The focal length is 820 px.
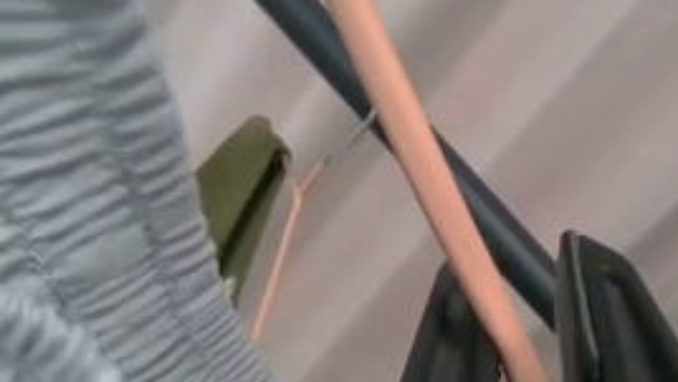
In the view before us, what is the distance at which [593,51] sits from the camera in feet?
3.305

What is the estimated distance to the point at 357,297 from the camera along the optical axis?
1246 millimetres

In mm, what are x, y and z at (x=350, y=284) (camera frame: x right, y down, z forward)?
(19, 144, 1250)

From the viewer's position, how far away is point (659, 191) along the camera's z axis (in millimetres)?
993

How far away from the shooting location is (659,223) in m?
1.004

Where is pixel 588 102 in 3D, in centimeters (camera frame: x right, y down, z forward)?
(31.4, -11.2, 102.1)

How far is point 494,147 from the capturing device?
109.6 cm

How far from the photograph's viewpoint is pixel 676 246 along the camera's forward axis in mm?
998

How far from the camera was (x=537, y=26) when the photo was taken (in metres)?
1.039

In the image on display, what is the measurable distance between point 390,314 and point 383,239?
117 mm

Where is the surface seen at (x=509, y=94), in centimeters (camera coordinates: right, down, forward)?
(22.4, -12.5, 107.4)

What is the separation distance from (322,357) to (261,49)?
47.9cm

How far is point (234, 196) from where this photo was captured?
576 millimetres

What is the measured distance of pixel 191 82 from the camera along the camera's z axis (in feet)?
4.343
